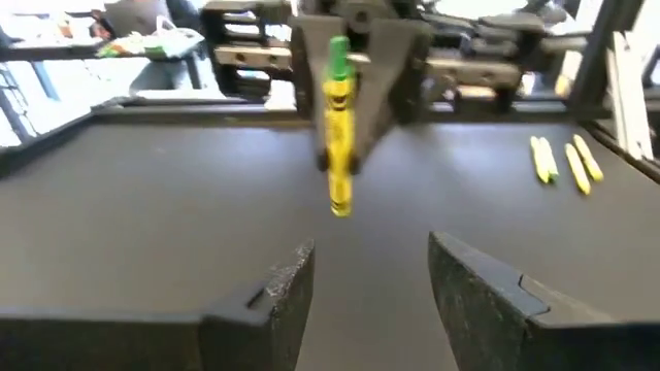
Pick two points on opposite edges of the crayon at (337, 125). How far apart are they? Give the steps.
Real size ~ 1.1 cm
Edge pixels: (325, 125), (354, 126)
Size in the image = sqrt((354 - 325)**2 + (126 - 125)**2) = 29 px
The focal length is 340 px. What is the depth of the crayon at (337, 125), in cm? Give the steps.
Depth = focal length * real size / size in the image = 340 * 1.1 / 29 = 12.9 cm
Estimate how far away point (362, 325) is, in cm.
20.3
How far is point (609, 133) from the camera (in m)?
0.404
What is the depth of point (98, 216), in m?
0.306
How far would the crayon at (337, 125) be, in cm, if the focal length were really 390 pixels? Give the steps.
Depth = focal length * real size / size in the image = 390 * 1.1 / 29 = 14.8 cm
